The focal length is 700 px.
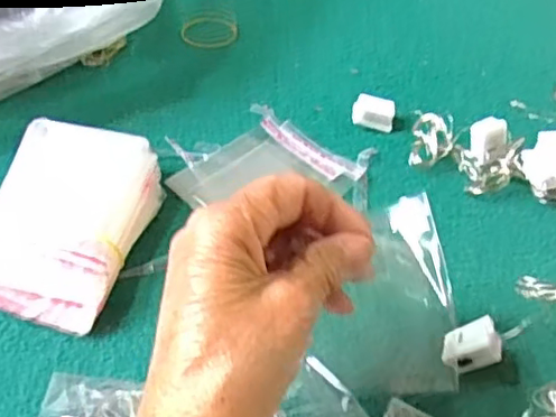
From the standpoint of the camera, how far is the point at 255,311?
242mm

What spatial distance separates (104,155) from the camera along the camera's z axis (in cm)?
40.9

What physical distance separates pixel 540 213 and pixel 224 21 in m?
0.284

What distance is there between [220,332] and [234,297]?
1.3 cm

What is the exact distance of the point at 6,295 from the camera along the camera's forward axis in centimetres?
36.1

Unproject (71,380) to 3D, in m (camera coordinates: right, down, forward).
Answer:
(-0.101, 0.084, 0.339)

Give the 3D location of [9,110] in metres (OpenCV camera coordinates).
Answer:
(-0.187, -0.068, 0.481)

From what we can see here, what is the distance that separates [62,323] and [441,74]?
1.079ft

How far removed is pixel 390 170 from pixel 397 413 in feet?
0.578

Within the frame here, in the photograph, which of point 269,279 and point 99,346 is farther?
point 99,346

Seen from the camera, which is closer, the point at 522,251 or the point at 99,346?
the point at 99,346

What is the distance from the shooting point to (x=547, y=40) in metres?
0.558

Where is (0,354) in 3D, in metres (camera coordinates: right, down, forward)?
(-0.141, 0.074, 0.351)

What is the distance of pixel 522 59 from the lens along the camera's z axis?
541 millimetres

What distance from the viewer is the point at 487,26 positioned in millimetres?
572

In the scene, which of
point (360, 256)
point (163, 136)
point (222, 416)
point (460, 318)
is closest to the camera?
point (222, 416)

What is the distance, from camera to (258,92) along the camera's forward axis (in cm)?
50.2

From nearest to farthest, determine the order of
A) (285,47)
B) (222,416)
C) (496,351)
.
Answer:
(222,416) < (496,351) < (285,47)

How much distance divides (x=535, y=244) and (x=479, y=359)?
10.5 centimetres

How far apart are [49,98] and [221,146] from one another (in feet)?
0.439

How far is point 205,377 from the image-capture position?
0.230 m

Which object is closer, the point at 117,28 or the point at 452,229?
the point at 452,229

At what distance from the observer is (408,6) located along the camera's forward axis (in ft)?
1.917
